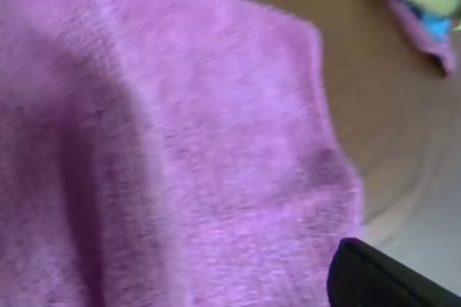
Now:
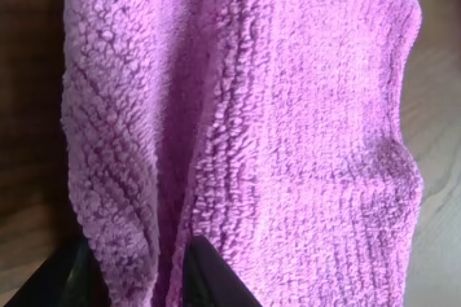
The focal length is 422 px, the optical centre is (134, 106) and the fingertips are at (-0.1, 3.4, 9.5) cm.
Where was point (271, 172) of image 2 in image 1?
[193, 218]
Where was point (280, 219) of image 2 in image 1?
[217, 254]
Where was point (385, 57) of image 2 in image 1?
[300, 79]
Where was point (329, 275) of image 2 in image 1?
[286, 291]
